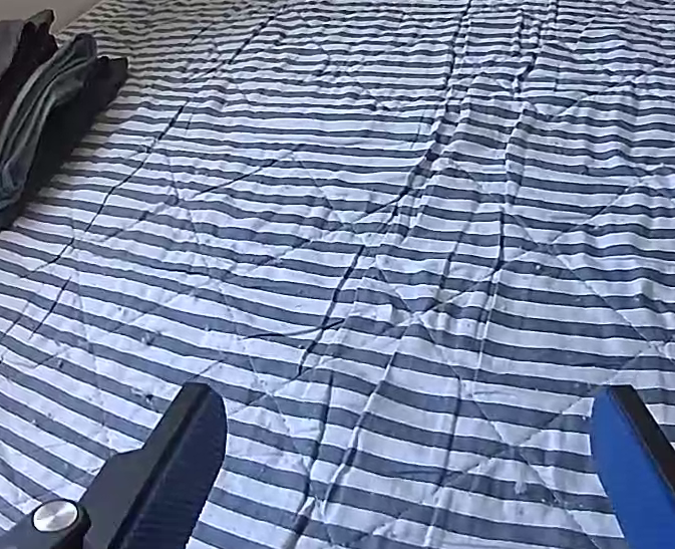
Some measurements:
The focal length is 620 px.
What depth does the camera see the surface at x=415, y=70 at? 56.8cm
Roughly how far is the surface at x=285, y=450 from the surface at x=218, y=377 in the actual scene? 6.7cm
What is the depth value of the surface at x=218, y=377? 36.2cm
